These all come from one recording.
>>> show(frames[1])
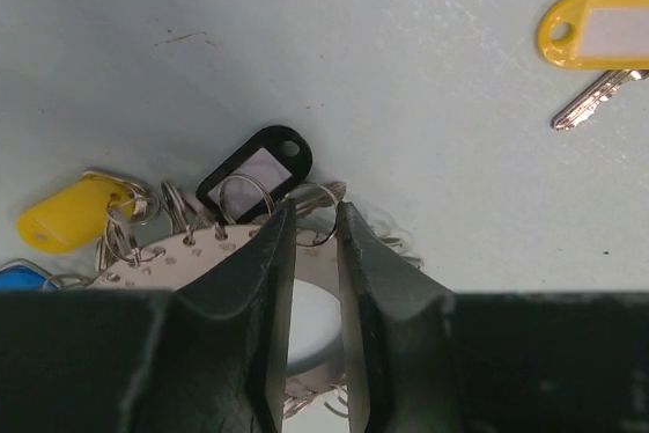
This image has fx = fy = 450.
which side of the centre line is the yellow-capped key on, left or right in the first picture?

right

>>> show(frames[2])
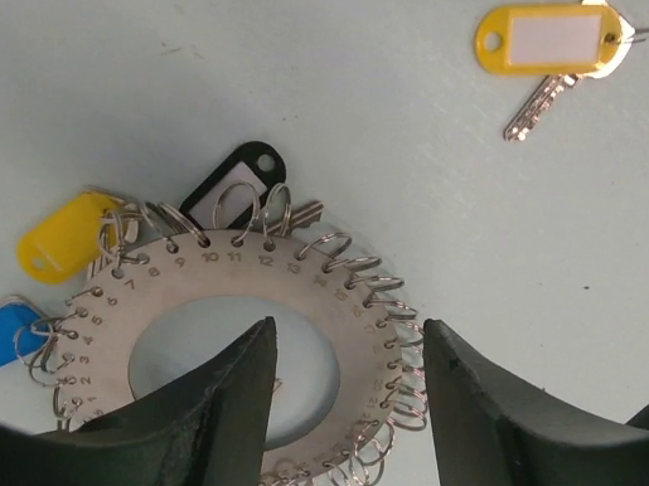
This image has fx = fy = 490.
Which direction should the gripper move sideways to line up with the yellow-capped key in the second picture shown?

left

